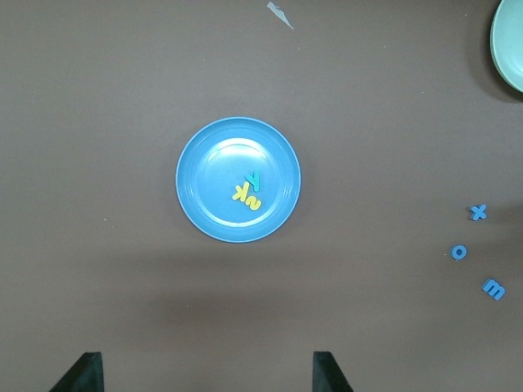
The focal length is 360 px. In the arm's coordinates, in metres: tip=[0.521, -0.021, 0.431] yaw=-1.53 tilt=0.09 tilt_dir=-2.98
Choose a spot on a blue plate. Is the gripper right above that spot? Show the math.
Blue plate: pixel (238, 174)
Where the gripper would land: (222, 215)
Error right in the image ≈ 0.028 m
Error up in the image ≈ 0.067 m
Image right, in the arm's axes = (cos(yaw), sin(yaw)) = (cos(-1.53), sin(-1.53)) = (0.041, -0.999)
Image up, in the arm's axes = (-sin(yaw), cos(yaw)) = (0.999, 0.041)
Move = error right · image right + error up · image up = 0.028 · (0.041, -0.999) + 0.067 · (0.999, 0.041) = (0.068, -0.025) m
Goal = tip + move = (0.521, -0.021) + (0.068, -0.025) = (0.589, -0.046) m
Length of the move = √(0.068² + (-0.025)²) = 0.072 m
Lined up (within 0.02 m)? 0.072 ≥ 0.02, so no
